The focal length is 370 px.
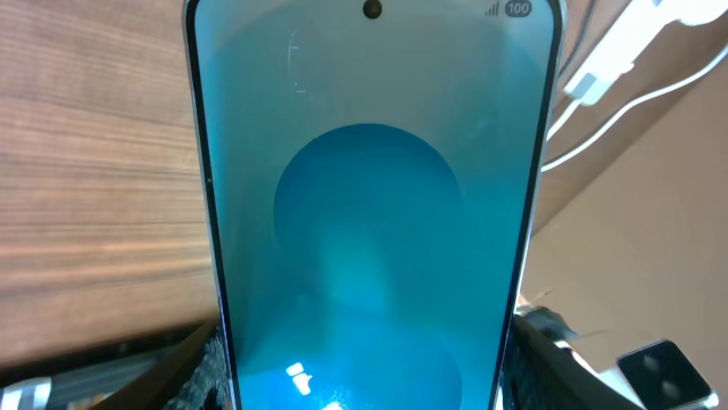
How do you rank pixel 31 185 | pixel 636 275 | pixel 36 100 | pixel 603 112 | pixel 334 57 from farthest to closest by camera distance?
pixel 636 275, pixel 603 112, pixel 31 185, pixel 36 100, pixel 334 57

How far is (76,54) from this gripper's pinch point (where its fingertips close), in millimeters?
170

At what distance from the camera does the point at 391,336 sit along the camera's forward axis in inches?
3.40

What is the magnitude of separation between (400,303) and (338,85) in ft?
0.160

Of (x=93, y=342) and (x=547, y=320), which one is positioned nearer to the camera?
(x=547, y=320)

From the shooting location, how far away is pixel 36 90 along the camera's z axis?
0.160 m

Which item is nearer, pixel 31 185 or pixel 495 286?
pixel 495 286

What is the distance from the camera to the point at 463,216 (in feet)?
0.255

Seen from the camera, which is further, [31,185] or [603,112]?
[603,112]

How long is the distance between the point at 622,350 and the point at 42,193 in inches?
37.43

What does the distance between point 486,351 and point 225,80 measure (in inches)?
3.21

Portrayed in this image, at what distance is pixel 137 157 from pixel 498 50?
0.675 ft

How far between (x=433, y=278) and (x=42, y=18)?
0.179 metres

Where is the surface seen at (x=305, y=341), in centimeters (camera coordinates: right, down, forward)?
(-1.4, 3.2, 8.7)

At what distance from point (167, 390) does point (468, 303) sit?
6.3cm

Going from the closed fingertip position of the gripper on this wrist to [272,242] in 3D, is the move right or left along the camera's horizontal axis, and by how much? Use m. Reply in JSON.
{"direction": "left", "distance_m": 0.019}

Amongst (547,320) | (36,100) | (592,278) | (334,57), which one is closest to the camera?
(334,57)

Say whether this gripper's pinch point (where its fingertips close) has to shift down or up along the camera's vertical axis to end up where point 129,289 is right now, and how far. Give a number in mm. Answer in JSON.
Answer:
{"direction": "down", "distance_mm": 30}

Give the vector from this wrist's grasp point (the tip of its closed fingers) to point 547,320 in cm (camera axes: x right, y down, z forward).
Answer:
(13.3, 4.9, 16.9)

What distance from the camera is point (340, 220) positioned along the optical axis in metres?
0.078

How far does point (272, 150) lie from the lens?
73mm

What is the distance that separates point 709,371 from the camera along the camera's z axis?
663 millimetres

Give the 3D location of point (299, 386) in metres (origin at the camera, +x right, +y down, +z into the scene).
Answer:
(-0.016, 0.045, 0.091)

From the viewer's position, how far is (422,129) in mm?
72

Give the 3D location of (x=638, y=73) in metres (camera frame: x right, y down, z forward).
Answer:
(0.371, -0.180, 0.495)

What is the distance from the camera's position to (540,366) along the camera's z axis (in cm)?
7.2

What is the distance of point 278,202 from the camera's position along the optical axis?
7.6 cm
